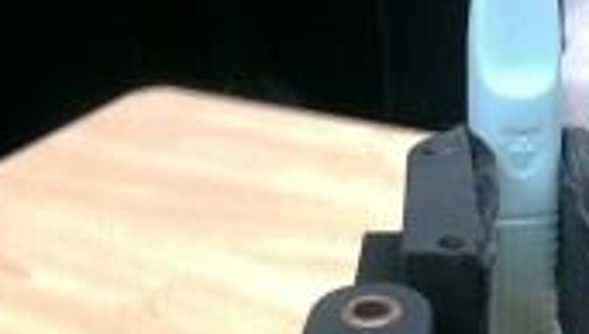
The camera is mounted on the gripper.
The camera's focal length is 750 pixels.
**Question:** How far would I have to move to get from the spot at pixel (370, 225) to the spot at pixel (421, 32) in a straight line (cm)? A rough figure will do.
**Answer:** about 103 cm

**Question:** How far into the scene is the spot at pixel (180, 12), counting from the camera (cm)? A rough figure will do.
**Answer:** about 140 cm

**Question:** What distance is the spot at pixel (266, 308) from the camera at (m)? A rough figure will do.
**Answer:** about 0.34 m

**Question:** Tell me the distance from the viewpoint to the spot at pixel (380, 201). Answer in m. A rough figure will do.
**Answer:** about 0.40 m

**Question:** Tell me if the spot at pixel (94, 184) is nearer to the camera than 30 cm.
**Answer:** no

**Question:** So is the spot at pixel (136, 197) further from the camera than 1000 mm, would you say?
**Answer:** no

